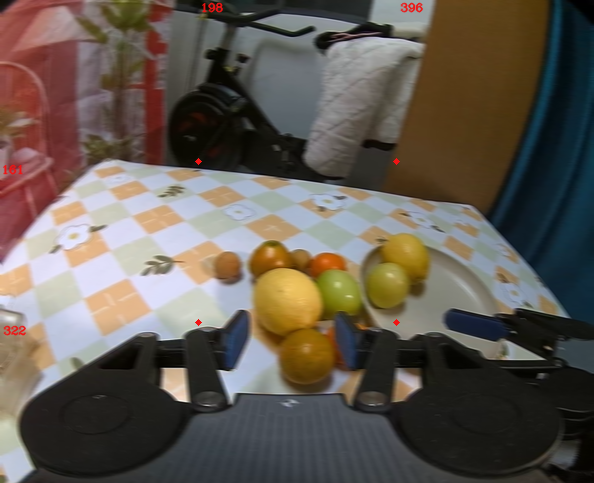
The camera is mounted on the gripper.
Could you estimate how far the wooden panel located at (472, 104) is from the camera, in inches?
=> about 19.5 inches
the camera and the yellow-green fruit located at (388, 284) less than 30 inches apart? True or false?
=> true
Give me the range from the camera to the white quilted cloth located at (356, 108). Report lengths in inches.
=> about 28.4 inches
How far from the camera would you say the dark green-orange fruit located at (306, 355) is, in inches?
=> about 7.3 inches
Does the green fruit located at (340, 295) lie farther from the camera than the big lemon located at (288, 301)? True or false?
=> true
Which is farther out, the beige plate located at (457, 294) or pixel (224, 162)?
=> pixel (224, 162)
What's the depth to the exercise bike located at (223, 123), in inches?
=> about 42.9 inches
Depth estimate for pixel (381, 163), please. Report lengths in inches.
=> about 42.0 inches
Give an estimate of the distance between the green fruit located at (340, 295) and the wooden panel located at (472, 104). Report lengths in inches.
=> about 24.0 inches
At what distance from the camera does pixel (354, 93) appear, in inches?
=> about 27.6 inches
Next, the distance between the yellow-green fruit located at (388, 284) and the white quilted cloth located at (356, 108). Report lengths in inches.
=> about 25.6 inches
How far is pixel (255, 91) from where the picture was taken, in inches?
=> about 49.8 inches
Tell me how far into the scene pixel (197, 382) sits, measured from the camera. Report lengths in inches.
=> about 2.6 inches
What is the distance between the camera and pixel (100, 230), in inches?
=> about 11.9 inches
